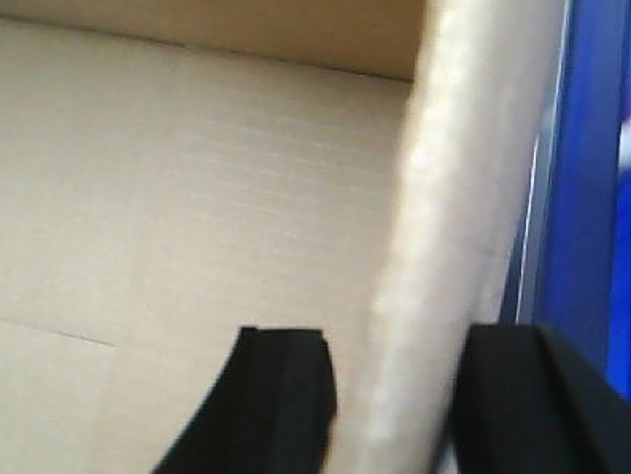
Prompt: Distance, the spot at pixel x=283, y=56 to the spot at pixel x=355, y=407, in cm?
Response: Approximately 24.6 cm

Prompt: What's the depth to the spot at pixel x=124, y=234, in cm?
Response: Approximately 33.0 cm

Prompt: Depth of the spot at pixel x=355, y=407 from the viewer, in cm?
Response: Approximately 9.1 cm

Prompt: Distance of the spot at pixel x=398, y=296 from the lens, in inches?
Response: Approximately 3.6 in

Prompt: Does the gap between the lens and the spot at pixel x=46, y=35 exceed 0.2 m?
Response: Yes

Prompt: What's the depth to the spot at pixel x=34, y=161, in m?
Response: Approximately 0.346 m

